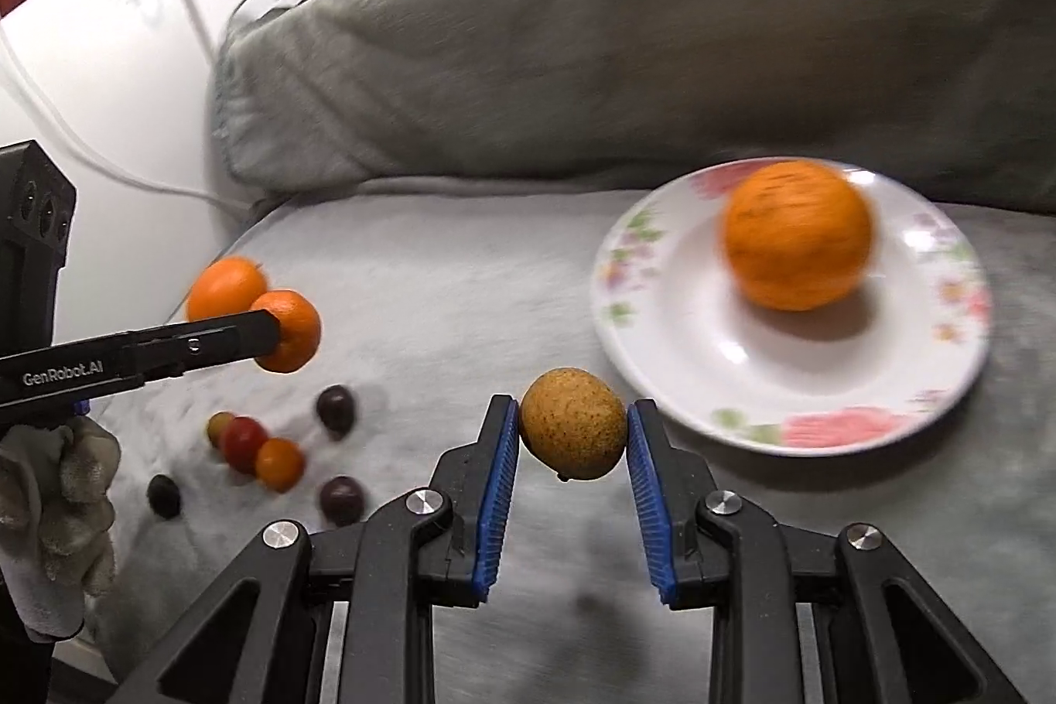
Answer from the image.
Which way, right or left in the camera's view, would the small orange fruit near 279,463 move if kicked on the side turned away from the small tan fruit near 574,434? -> Right.
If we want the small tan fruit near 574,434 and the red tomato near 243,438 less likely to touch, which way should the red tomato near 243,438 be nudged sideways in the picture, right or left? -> Left.
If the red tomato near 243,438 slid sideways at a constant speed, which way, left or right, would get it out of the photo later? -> Right.
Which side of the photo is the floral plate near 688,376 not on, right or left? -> Left.
